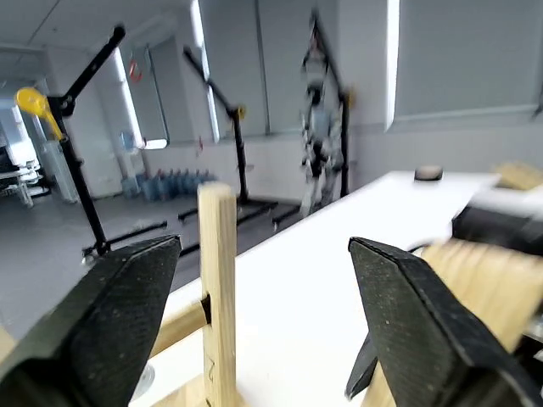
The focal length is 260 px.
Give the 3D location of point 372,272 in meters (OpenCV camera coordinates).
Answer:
(0.032, 0.016, 0.082)

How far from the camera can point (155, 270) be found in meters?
0.08

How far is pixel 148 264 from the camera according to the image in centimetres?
7.6

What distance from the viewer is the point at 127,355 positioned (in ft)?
0.21

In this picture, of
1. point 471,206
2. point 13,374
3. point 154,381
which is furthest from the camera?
point 154,381

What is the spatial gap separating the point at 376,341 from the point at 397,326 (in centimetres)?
1.6

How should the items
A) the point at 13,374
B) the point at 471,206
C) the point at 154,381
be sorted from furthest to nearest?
1. the point at 154,381
2. the point at 471,206
3. the point at 13,374

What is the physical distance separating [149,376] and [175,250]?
0.32 metres

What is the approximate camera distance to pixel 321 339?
13.94 inches

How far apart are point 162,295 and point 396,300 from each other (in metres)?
0.07

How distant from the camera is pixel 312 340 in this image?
1.162 ft

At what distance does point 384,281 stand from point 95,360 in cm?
7.3

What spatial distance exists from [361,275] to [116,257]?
0.08 meters

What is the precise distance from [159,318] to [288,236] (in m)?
0.60

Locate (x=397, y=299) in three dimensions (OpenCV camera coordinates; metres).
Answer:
(0.033, 0.020, 0.067)

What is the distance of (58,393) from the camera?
0.150 feet

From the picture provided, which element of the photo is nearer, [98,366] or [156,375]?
[98,366]

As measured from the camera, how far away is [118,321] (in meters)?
0.06

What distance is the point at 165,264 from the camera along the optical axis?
0.288ft

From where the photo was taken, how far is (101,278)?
62 millimetres

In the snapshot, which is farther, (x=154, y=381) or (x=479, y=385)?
(x=154, y=381)

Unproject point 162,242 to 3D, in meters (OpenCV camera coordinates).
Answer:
(-0.037, 0.007, 0.088)

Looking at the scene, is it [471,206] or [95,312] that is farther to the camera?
[471,206]
